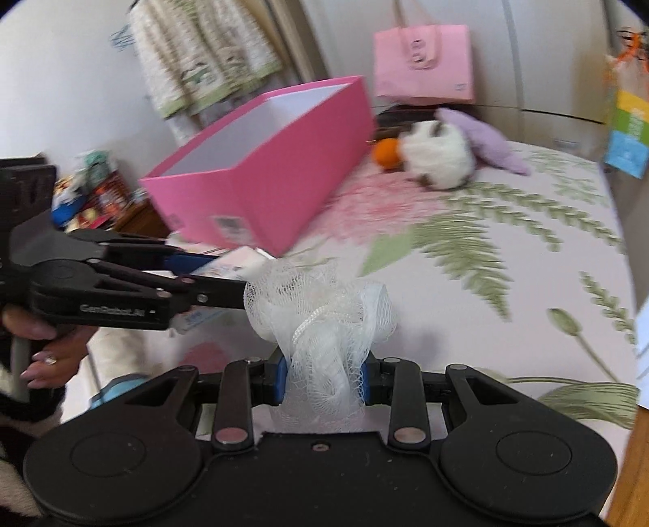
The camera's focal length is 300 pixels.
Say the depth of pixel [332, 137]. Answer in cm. roughly 33.6 centimetres
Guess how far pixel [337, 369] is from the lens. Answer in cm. roughly 11.2 centimetres
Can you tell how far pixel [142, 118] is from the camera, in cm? roughly 129.8 centimetres
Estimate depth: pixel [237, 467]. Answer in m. roughly 0.048 metres
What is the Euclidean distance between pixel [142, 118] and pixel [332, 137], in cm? roughly 157.5 centimetres
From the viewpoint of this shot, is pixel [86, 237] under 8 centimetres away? no
